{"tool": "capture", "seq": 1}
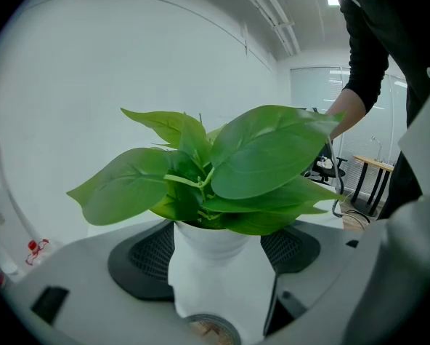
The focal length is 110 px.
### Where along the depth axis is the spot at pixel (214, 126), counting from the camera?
95.1 cm

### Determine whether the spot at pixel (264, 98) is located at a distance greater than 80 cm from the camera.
yes

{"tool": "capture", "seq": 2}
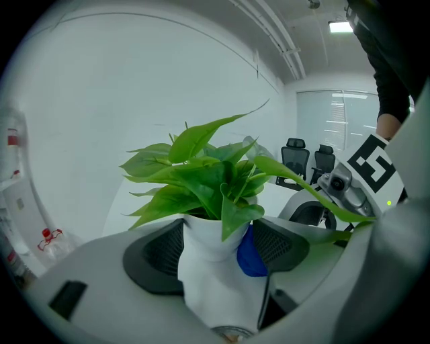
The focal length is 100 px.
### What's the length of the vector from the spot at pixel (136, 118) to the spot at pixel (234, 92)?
99.1 cm

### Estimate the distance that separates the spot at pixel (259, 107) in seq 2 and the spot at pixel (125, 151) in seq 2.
157.4 cm

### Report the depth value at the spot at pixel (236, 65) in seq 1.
91.4 cm

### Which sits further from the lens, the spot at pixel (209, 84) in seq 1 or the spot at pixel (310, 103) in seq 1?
the spot at pixel (310, 103) in seq 1

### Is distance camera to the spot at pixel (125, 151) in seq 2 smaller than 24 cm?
no

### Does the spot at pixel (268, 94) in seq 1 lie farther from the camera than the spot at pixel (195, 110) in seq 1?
yes

